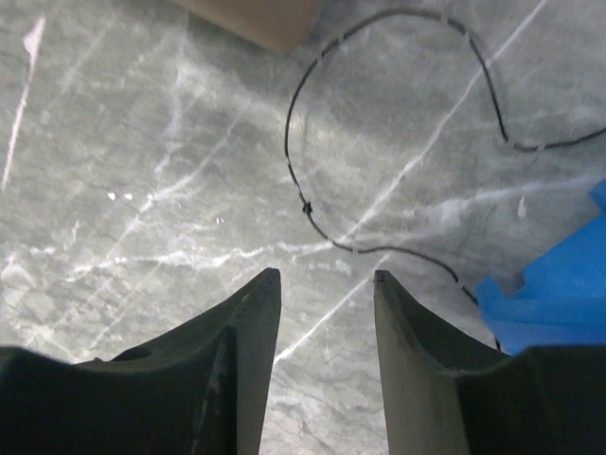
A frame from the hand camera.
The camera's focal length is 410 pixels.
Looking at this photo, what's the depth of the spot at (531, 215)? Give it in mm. 168 mm
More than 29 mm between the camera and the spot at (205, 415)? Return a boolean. true
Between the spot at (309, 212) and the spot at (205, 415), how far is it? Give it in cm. 13.5 cm
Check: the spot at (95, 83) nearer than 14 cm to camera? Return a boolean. false
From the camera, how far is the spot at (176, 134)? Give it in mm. 214 mm
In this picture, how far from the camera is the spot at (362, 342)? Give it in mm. 202 mm
